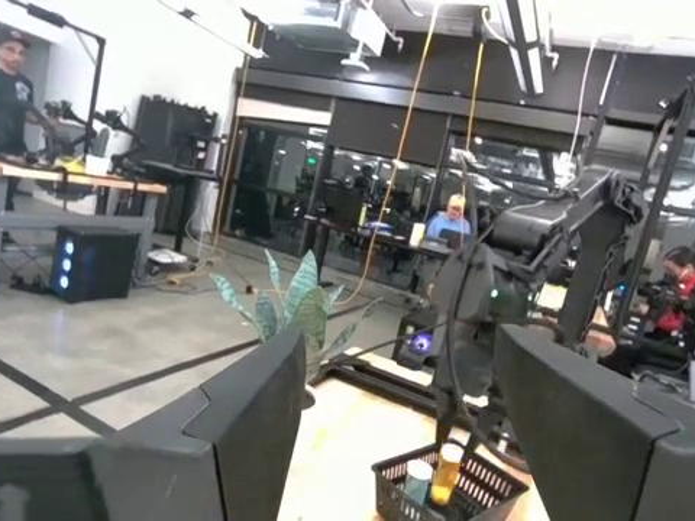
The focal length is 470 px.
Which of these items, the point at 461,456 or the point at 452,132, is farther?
the point at 452,132

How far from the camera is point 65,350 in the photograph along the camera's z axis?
2.340 m

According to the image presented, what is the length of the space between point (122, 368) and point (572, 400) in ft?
8.403

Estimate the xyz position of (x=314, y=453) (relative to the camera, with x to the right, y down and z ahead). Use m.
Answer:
(-0.041, 0.244, 0.590)

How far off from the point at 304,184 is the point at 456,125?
62.38 inches

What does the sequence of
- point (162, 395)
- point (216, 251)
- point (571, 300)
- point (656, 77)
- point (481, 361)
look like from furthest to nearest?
1. point (216, 251)
2. point (656, 77)
3. point (162, 395)
4. point (571, 300)
5. point (481, 361)

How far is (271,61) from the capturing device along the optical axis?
4853 mm

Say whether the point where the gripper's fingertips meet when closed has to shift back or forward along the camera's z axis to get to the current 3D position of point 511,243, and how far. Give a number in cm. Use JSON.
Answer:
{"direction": "forward", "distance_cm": 39.0}

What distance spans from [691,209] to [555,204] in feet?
13.388

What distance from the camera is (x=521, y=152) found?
165.42 inches

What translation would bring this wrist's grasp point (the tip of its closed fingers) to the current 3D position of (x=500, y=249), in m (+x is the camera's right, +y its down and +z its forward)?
(0.154, -0.032, 0.398)

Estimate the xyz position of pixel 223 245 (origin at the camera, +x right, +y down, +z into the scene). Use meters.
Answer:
(-1.307, -0.160, 4.987)

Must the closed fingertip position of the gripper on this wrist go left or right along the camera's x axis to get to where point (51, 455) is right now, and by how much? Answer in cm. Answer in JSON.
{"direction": "left", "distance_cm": 3.4}

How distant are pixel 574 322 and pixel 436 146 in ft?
12.720

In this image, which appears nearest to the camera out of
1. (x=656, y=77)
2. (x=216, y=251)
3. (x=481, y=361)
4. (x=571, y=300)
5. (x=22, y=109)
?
(x=481, y=361)

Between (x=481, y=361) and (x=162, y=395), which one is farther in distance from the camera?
(x=162, y=395)

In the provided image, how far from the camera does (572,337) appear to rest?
674mm

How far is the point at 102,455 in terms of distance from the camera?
1.48 inches

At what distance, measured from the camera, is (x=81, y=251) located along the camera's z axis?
9.702ft

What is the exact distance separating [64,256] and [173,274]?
3.314 feet

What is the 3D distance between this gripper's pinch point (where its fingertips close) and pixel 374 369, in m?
0.793

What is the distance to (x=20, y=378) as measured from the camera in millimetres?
1997

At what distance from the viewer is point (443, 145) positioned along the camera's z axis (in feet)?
14.151

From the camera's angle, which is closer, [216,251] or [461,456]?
[461,456]

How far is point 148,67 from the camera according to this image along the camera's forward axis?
4.240 m

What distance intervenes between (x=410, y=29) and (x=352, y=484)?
4.652 m

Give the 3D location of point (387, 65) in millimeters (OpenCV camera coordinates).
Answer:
(384, -1869, 4501)
